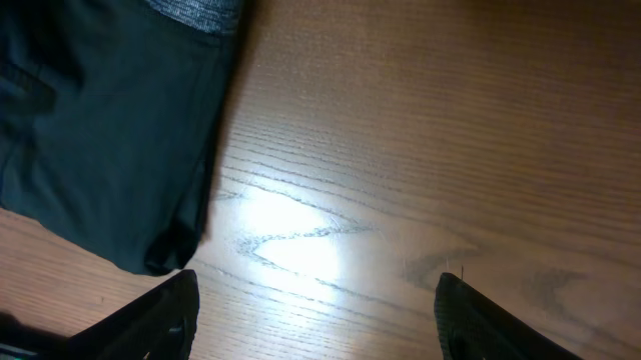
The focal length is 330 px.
Please determine how far apart point x=213, y=167 and point x=496, y=115 are. Give it in centimeters. A rough figure will do.
Answer: Approximately 21 centimeters
Point x=270, y=146 from point x=252, y=242, distance, in centimeters? A rough figure will do.
Answer: Approximately 8 centimeters
For this image, determine the depth of point x=270, y=146. Give it in centimeters. A rough figure will do.
Answer: Approximately 25 centimeters
is the camera less than 11 centimeters away from point x=252, y=242
Write 1 for yes and 0 for no.
Answer: 0
please estimate depth for point x=213, y=167
Give it in centimeters. A rough figure will do.
Answer: Approximately 26 centimeters
From point x=293, y=70, how far is point x=568, y=164, in centimeters? A rough figure will do.
Answer: Approximately 20 centimeters
camera to point x=568, y=164 distance pls
Give it in centimeters. A rough figure will do.
Answer: Approximately 22 centimeters
